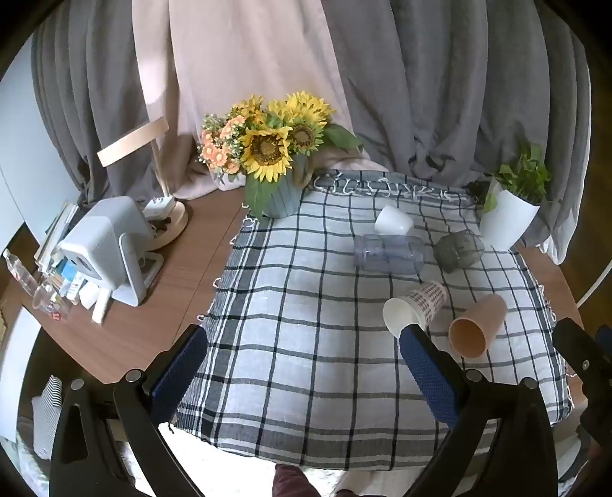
(1) If a fog effect that thickens with distance were added to this image, which of the white cup at <392, 221> or the houndstooth paper cup at <424, 302> would stay more clearly visible?
Solution: The houndstooth paper cup.
(2) With +z pointing forward from the camera, does the houndstooth paper cup at <424, 302> have the lesser z coordinate compared with the white cup at <392, 221>?
Solution: Yes.
